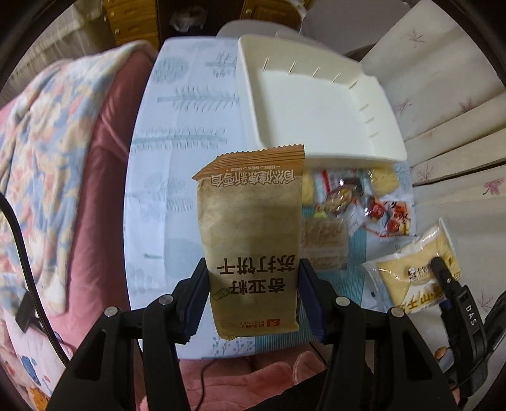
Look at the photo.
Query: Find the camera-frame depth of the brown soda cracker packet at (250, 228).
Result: About 0.101 m.
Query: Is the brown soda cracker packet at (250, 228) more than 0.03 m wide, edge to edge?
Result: Yes.
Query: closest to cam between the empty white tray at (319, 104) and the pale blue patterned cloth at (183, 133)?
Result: The pale blue patterned cloth.
